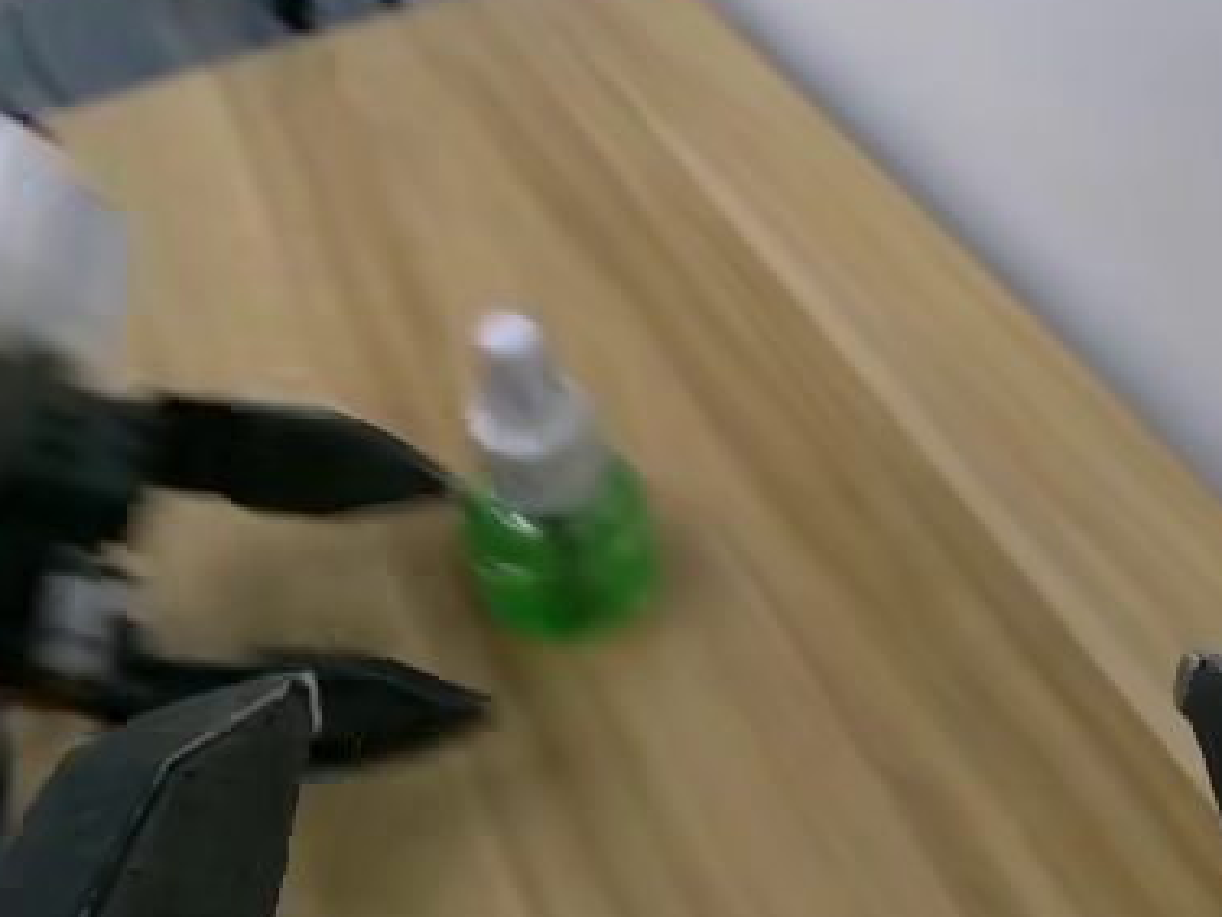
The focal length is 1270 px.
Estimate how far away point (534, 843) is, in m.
0.30
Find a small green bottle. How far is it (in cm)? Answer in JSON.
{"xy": [563, 544], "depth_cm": 31.9}
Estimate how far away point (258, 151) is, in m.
0.53
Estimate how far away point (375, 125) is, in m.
0.53
